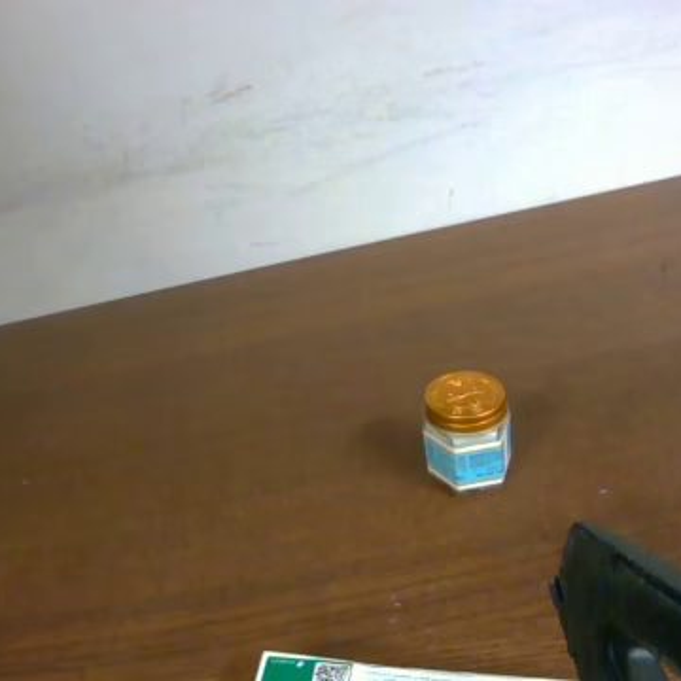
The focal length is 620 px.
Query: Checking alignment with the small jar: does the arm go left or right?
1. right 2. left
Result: 1.
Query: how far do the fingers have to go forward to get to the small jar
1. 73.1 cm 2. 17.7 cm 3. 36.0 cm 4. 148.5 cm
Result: 2.
